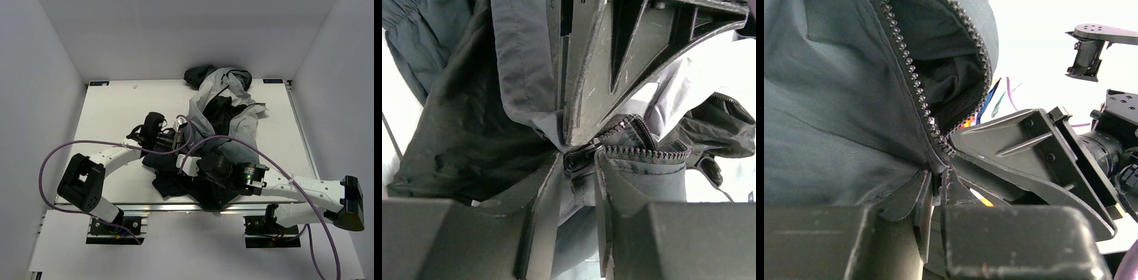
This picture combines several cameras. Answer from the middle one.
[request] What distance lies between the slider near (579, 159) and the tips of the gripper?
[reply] 0.002 m.
